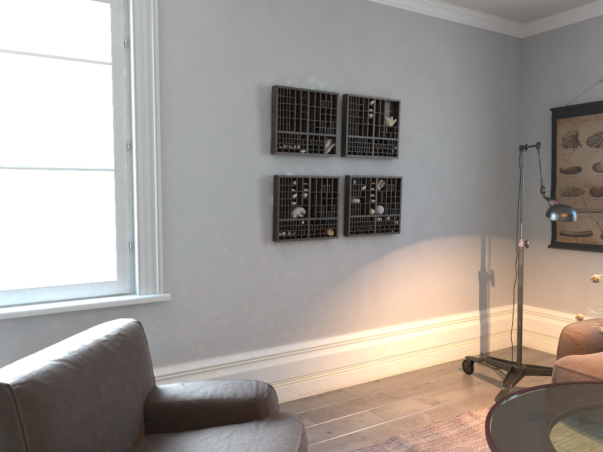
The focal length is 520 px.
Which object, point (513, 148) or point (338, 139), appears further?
point (513, 148)

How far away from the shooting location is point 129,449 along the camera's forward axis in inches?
75.7

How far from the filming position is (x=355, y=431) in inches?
115

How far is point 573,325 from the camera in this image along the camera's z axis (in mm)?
3066

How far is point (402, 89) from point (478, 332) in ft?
6.75

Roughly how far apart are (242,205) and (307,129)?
644 millimetres

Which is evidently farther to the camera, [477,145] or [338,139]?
[477,145]

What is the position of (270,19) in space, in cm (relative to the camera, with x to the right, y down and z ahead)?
(-19, -125, 321)

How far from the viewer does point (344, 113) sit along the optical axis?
137 inches

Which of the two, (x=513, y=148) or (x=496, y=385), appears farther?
(x=513, y=148)

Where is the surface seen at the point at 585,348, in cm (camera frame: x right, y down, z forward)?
(160, 71, 294)

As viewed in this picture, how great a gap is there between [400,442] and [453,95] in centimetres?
262

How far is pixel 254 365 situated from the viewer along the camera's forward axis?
3.21 m

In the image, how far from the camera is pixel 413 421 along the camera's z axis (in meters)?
3.03

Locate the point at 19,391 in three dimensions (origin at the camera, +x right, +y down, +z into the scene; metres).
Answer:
(-0.80, 0.48, 1.49)

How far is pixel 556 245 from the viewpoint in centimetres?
424

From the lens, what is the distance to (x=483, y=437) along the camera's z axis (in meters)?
2.77

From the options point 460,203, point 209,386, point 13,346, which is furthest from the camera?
point 460,203

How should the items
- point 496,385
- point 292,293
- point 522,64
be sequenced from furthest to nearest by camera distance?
point 522,64, point 496,385, point 292,293

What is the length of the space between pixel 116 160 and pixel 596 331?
286 centimetres

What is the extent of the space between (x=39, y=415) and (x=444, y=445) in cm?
196

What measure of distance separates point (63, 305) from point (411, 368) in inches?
97.8

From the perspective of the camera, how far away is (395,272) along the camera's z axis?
3828mm
